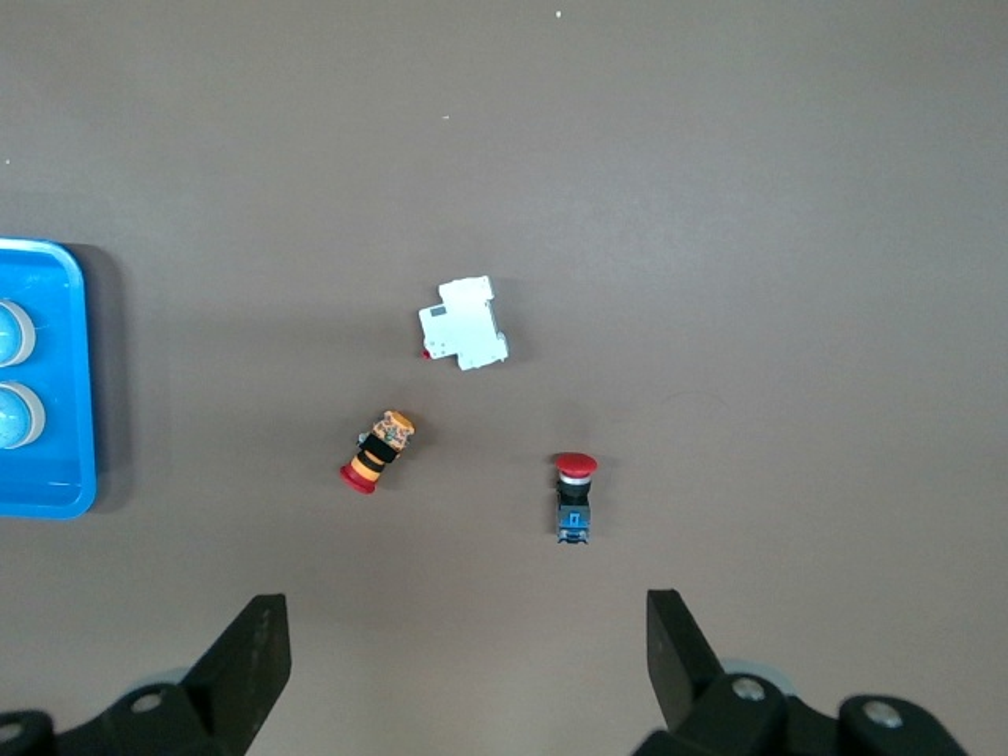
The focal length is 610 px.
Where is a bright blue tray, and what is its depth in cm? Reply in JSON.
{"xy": [48, 476], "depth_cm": 60.2}
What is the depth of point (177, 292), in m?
0.568
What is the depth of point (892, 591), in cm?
59.3
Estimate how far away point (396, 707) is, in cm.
63.7
